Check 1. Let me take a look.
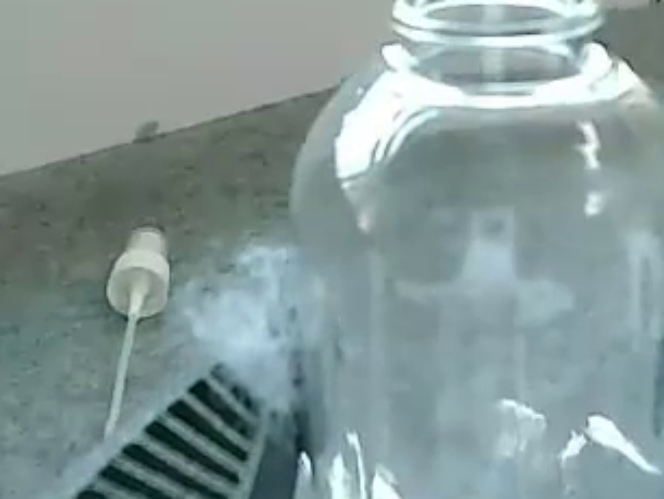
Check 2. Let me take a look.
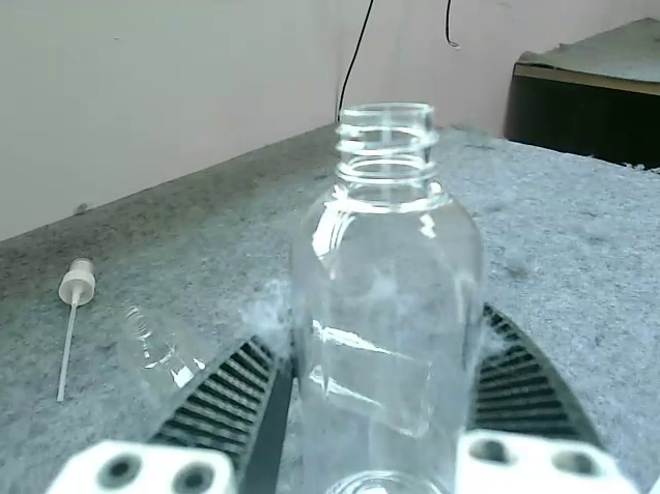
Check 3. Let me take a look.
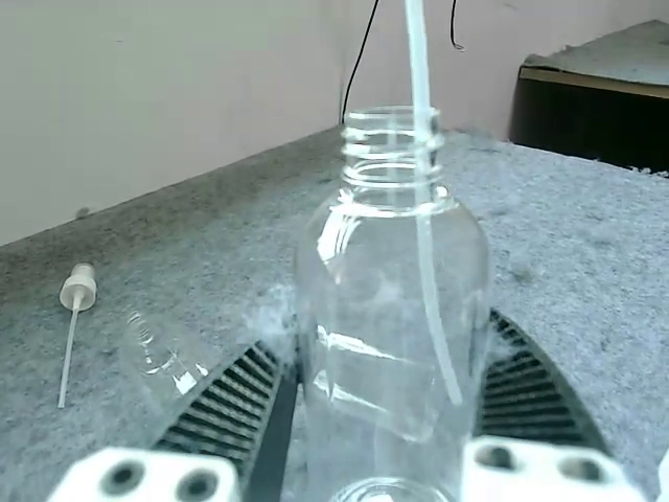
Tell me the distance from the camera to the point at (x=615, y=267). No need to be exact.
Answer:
38 centimetres
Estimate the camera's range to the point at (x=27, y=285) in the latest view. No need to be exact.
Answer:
38 centimetres
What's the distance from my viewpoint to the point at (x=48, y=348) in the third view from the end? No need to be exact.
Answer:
37 centimetres
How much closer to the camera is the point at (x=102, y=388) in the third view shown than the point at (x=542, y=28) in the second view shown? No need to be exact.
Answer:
86 centimetres
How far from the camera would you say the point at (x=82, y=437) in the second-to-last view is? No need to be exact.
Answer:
25 centimetres
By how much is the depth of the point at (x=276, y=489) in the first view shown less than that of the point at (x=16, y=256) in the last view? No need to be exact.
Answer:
30 centimetres
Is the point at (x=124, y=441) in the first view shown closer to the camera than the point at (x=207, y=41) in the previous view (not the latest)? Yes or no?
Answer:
Yes
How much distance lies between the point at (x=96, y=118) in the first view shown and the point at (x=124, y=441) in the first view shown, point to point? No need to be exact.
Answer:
42 centimetres
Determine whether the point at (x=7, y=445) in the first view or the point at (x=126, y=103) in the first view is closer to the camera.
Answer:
The point at (x=7, y=445) in the first view
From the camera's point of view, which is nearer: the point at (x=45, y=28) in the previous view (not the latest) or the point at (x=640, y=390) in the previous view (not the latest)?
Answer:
The point at (x=640, y=390) in the previous view (not the latest)
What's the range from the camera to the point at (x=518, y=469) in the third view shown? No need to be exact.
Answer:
7 centimetres
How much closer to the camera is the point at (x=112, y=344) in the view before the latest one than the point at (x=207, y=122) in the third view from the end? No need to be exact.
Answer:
23 centimetres
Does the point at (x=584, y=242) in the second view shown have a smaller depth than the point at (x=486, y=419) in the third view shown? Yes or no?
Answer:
No
